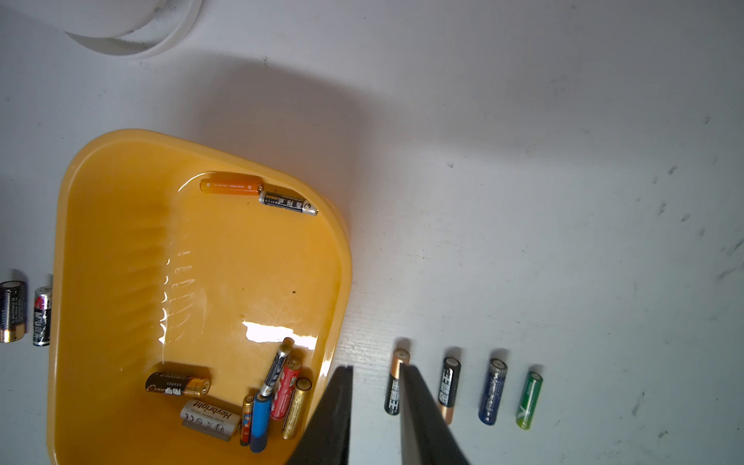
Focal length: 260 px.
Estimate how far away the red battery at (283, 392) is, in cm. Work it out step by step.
Actual span ≈ 5.2 cm
Endpoints: (276, 419), (293, 357)
Span in pixels = √((293 − 276)² + (419 − 357)²) = 64 px
Depth = focal length × actual span ÷ span in pixels = 260 × 5.2 ÷ 64 = 21.1 cm
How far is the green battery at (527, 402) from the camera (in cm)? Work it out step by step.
Actual span ≈ 4.6 cm
Endpoints: (521, 428), (536, 373)
Span in pixels = √((536 − 521)² + (428 − 373)²) = 57 px
Depth = focal length × actual span ÷ span in pixels = 260 × 4.6 ÷ 57 = 21.0 cm
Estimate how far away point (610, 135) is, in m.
0.179
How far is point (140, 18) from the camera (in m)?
0.167
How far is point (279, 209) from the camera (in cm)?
19.7
